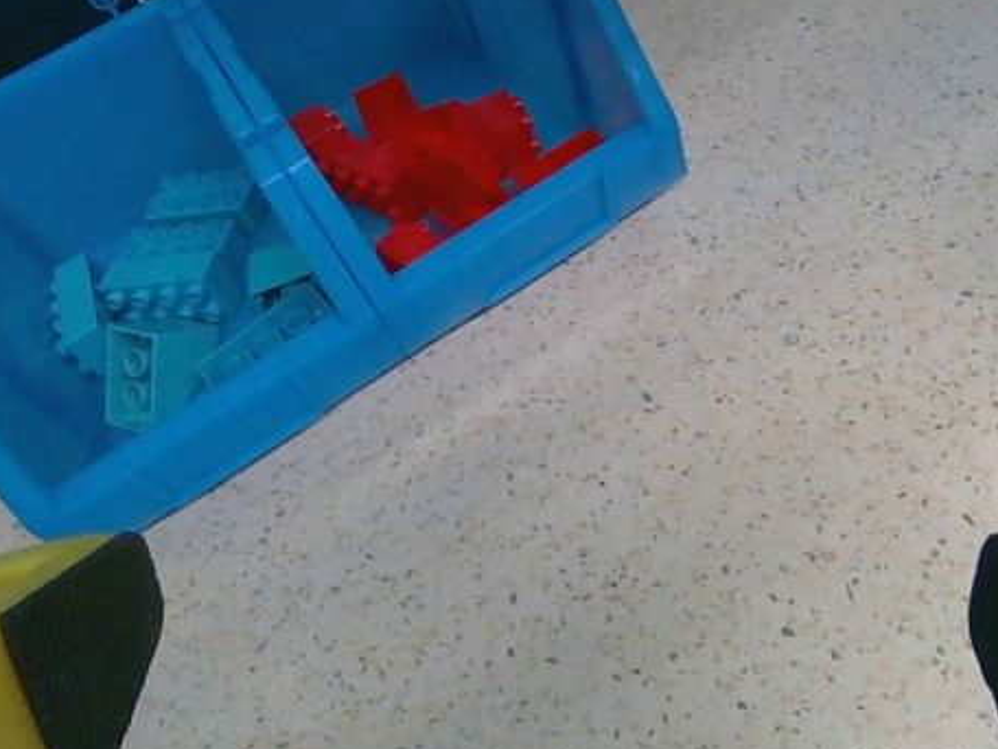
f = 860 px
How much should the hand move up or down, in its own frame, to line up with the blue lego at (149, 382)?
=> 6.2 inches down.
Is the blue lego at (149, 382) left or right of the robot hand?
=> Left.
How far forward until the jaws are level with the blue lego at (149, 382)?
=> Approximately 10.3 inches.
